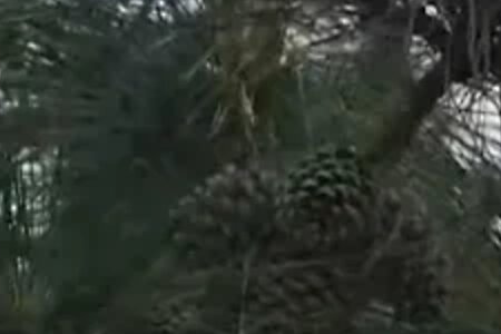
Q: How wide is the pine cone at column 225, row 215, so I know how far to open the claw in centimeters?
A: Approx. 6 centimeters.
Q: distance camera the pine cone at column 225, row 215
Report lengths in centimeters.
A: Approx. 205 centimeters.
